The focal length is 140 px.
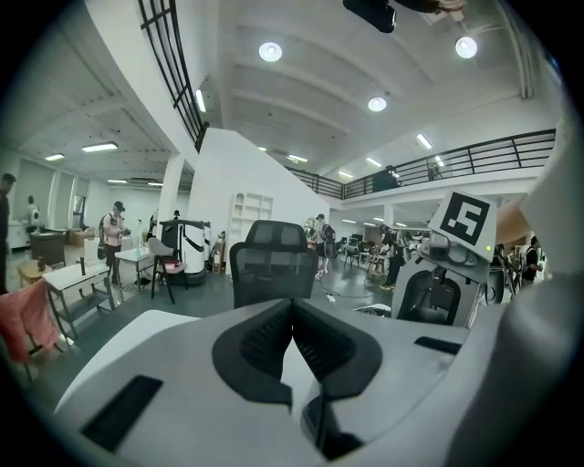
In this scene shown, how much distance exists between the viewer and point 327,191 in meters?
6.70

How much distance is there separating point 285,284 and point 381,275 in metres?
4.17

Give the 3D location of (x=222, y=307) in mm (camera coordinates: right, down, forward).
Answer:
(-971, 1106, 1690)

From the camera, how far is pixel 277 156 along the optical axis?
839.6 centimetres

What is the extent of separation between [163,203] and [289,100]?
5925 mm

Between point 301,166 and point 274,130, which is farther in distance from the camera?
point 301,166

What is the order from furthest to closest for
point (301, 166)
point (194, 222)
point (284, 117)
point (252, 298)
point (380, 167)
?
point (301, 166), point (380, 167), point (284, 117), point (194, 222), point (252, 298)

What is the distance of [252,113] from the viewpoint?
202.32 inches

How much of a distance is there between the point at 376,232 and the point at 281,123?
26.822 feet

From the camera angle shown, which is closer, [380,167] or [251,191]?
[251,191]

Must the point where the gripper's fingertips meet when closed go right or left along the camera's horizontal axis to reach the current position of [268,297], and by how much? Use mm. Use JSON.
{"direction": "left", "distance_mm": 136}

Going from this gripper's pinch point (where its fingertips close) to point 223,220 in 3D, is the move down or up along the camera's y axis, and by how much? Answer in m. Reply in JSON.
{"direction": "up", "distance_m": 0.294}

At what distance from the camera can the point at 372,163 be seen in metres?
7.43

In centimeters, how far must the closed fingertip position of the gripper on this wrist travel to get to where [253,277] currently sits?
70.6

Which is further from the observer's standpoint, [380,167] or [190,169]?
[380,167]

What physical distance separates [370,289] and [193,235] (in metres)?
3.98

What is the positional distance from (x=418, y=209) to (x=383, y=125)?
13.007 ft

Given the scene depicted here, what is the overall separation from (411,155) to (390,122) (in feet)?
8.53

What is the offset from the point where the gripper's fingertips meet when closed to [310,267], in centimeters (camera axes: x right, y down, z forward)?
(11.3, 17.8, 71.4)

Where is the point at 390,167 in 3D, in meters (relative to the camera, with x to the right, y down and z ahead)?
(3.938, -2.490, 4.542)

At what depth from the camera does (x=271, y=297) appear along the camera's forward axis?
2.451 ft

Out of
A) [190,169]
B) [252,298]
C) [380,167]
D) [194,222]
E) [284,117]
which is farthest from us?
[380,167]

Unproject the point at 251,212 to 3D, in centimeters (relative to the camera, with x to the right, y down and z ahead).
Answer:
(-100.9, -43.2, 344.2)

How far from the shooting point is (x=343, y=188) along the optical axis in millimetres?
7006

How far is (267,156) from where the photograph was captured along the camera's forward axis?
12.242ft

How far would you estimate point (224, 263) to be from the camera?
10.458 feet

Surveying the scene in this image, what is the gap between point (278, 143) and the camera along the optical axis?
23.629ft
